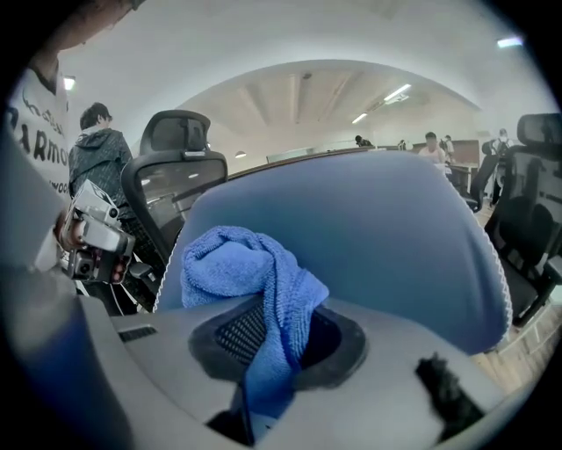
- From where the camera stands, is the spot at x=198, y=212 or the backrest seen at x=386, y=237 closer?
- The backrest seen at x=386, y=237.
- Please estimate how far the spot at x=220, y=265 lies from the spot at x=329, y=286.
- 89 mm.
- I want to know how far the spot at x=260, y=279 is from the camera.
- 96 mm.
